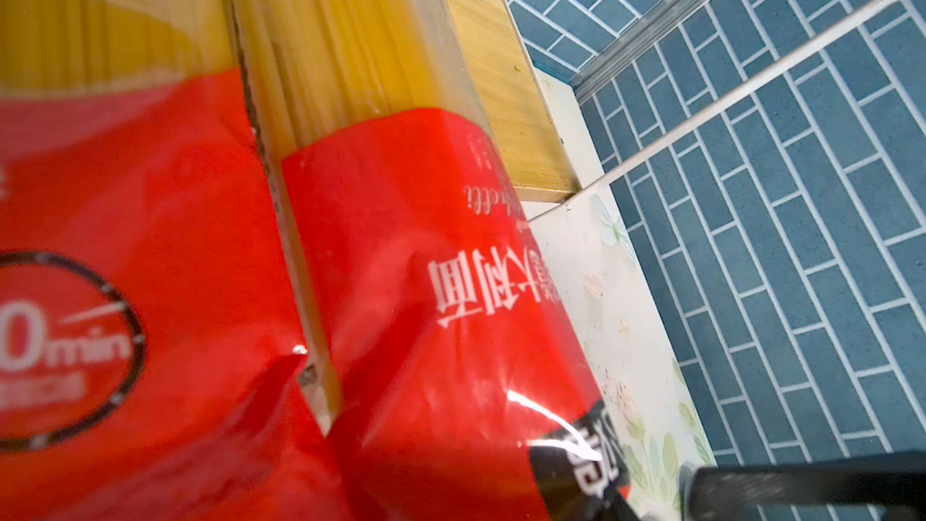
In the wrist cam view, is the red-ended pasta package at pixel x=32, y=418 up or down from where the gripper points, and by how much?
A correction of 1.7in up.

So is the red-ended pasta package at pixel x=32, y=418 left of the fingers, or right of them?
I'd say left.

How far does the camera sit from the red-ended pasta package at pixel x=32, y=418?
Around 2.3in.

